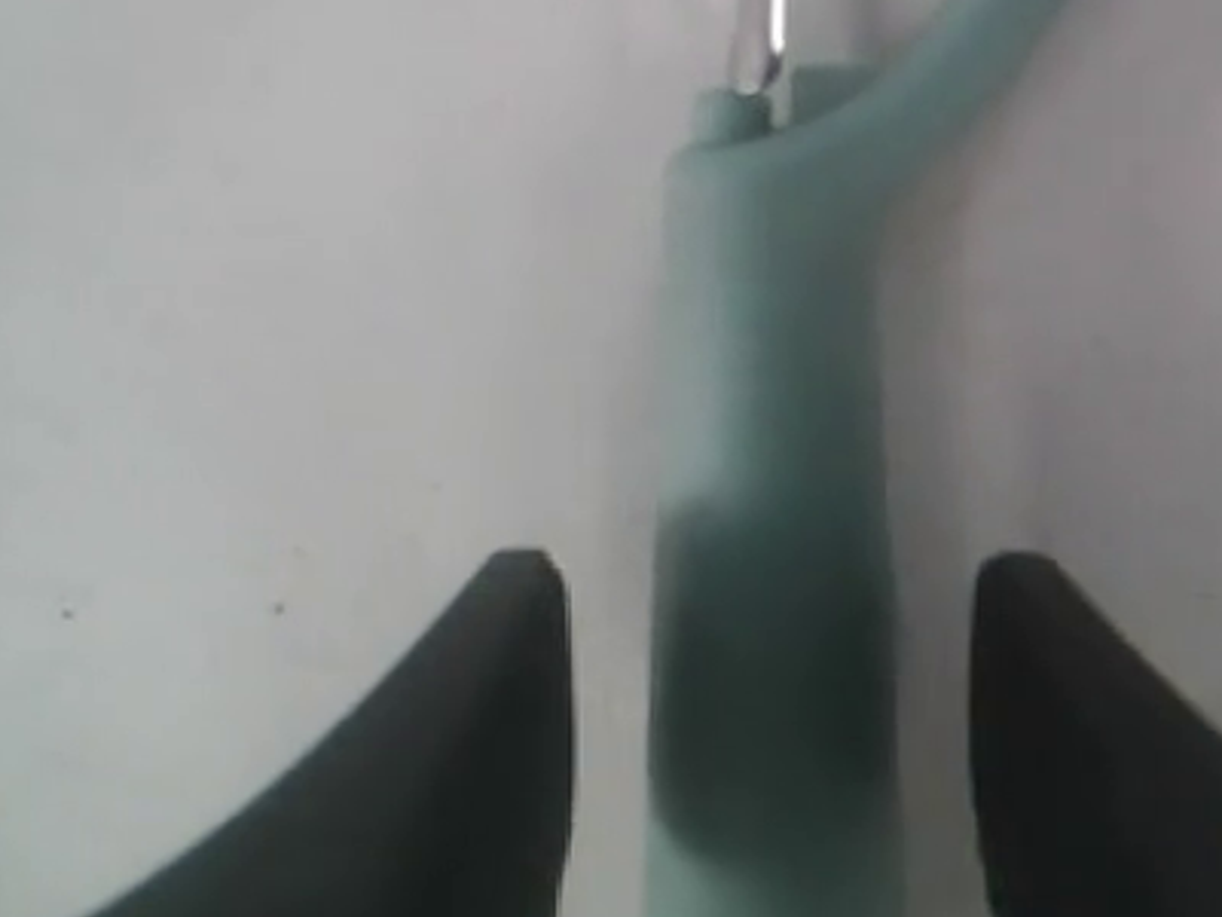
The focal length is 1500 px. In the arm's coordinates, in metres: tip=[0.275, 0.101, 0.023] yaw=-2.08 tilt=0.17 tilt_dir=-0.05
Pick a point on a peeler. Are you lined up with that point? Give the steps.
Peeler: at (774, 301)
Going straight down, the gripper lands at: (753, 668)
Offset right in the image ≈ 0.001 m
Offset up in the image ≈ 0.029 m
Image right, in the arm's axes = (cos(yaw), sin(yaw)) = (cos(-2.08), sin(-2.08)) = (-0.487, -0.873)
Image up, in the arm's axes = (-sin(yaw), cos(yaw)) = (0.873, -0.487)
Move = offset right * image right + offset up * image up = 0.001 * (-0.487, -0.873) + 0.029 * (0.873, -0.487) = (0.025, -0.015) m
Target = tip + move = (0.275, 0.101) + (0.025, -0.015) = (0.300, 0.086) m
Distance to move = sqrt(0.025^2 + (-0.015)^2) = 0.029 m
Lined up (within 0.02 m)? 0.029 >= 0.02, so no
